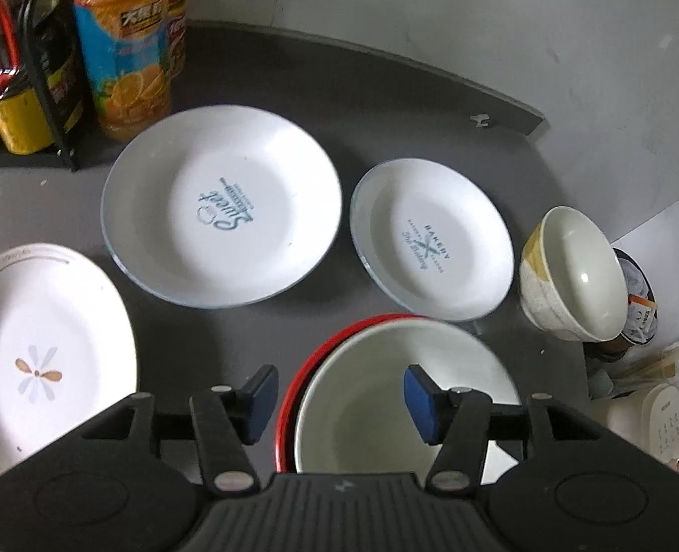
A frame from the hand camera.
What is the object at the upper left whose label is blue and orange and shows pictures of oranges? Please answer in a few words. A bottle of orange drink
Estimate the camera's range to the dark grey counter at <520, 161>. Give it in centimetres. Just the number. 47.3
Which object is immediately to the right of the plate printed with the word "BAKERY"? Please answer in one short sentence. A pale bowl with a yellowish pattern on its outside is immediately to the right of that plate.
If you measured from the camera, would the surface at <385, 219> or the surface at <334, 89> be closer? surface at <385, 219>
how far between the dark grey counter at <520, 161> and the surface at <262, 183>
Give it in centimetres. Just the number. 37.2
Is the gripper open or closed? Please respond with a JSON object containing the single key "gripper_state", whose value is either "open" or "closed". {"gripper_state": "open"}
